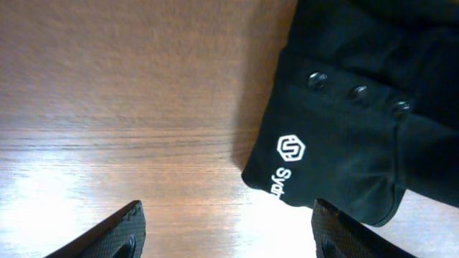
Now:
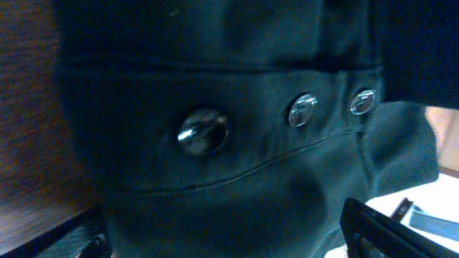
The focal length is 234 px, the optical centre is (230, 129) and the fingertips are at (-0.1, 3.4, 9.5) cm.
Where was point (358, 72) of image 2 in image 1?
[399, 90]
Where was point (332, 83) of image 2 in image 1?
[377, 87]
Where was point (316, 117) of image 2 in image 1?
[365, 100]
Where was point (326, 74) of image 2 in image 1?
[375, 81]
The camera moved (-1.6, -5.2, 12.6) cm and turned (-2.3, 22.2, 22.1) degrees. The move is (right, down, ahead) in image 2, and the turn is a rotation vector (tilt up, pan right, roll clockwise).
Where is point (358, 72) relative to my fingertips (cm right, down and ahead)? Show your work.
In image 1: (399, 90)
Lens distortion: small
Corrected for the turn = (399, 90) rotated by (2.3, -22.2, -22.1) degrees = (266, 51)
Parallax in x = 266 − 358 = -92 px
Pixels from centre = 266 − 230 = 36 px
Depth = (focal length × move right − pixels from centre × move ahead) ÷ parallax = (234 × (-1.6) − 36 × 12.6) ÷ (-92) = (-374.4 − 453.6) ÷ (-92) = -828 ÷ (-92) = 9.0 cm
Right of the camera = (x − centre x) × depth ÷ focal length = (358 − 230) × 9.0 ÷ 234 = 4.9 cm
Down from the camera = (y − centre y) × depth ÷ focal length = (72 − 129) × 9.0 ÷ 234 = -2.2 cm
From the fingertips = (right, down, depth) − fingertips = (4.9, -2.2, 9.0) − (-0.1, 3.4, 9.5) = (5.0, -5.6, -0.5) cm
Would closing now pinch that exact spot? no
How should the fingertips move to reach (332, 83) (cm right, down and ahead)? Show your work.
In image 1: (377, 87)
Lens distortion: small
Corrected for the turn = (377, 87) rotated by (2.3, -22.2, -22.1) degrees = (250, 53)
Parallax in x = 250 − 332 = -82 px
Pixels from centre = 250 − 230 = 20 px
Depth = (focal length × move right − pixels from centre × move ahead) ÷ parallax = (234 × (-1.6) − 20 × 12.6) ÷ (-82) = (-374.4 − 252) ÷ (-82) = -626.4 ÷ (-82) = 7.6 cm
Right of the camera = (x − centre x) × depth ÷ focal length = (332 − 230) × 7.6 ÷ 234 = 3.3 cm
Down from the camera = (y − centre y) × depth ÷ focal length = (83 − 129) × 7.6 ÷ 234 = -1.5 cm
From the fingertips = (right, down, depth) − fingertips = (3.3, -1.5, 7.6) − (-0.1, 3.4, 9.5) = (3.4, -4.9, -1.9) cm
Would closing now pinch that exact spot? no
